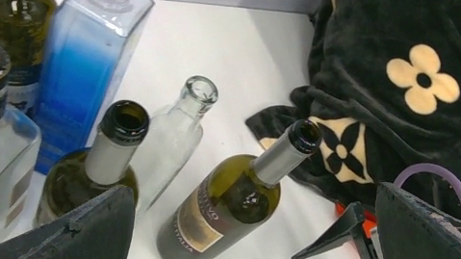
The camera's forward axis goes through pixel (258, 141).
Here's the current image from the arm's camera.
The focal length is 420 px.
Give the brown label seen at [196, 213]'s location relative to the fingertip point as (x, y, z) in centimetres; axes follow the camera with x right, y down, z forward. (-6.2, 5.5, 27.8)
